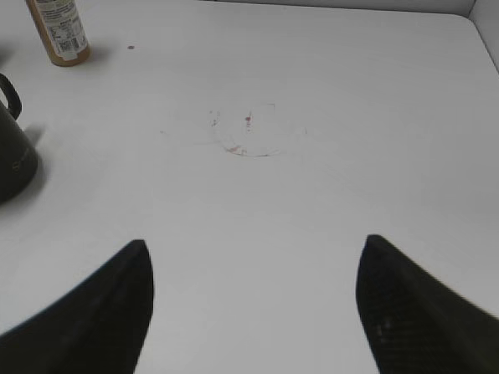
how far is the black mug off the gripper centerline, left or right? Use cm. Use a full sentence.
Compared with the fingertips, the black mug sits off to the side by 21.4 centimetres left.

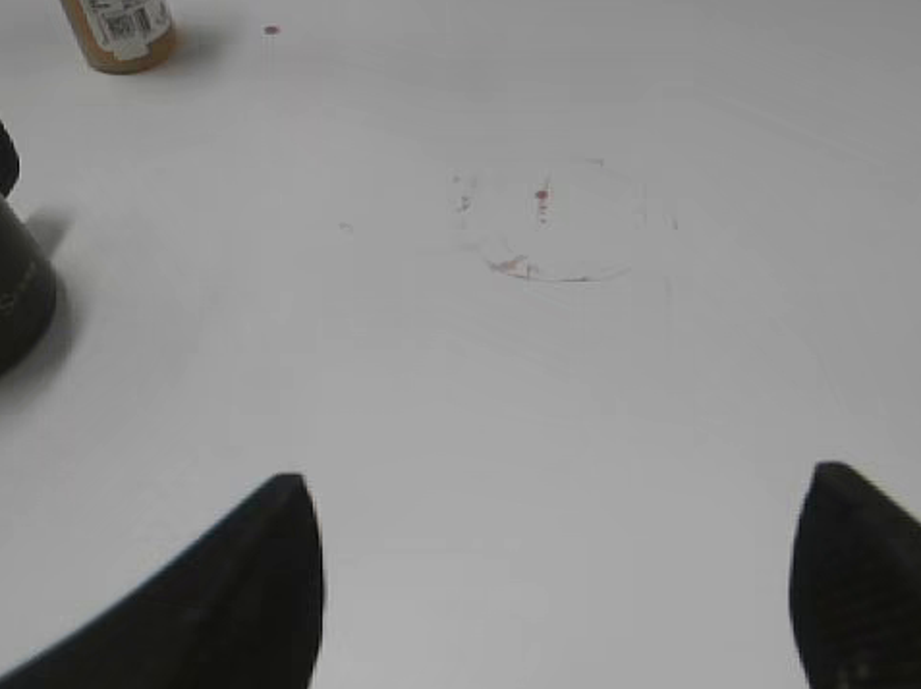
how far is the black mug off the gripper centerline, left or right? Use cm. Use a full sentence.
Compared with the fingertips, the black mug sits off to the side by 21.3 centimetres left.

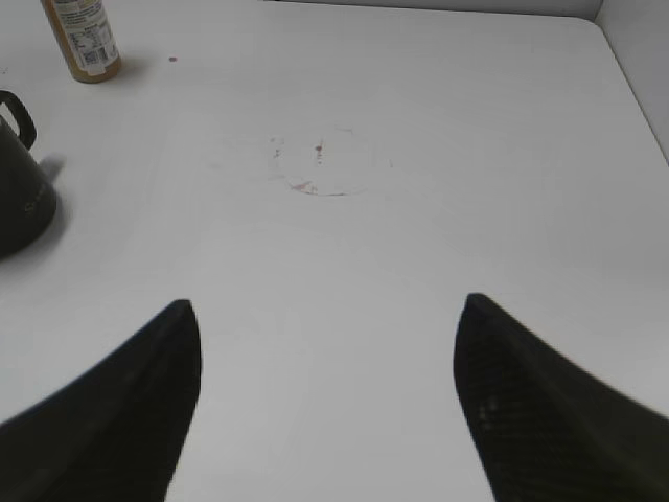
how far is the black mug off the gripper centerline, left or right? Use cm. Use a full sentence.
Compared with the fingertips, the black mug sits off to the side by 21.4 centimetres left.

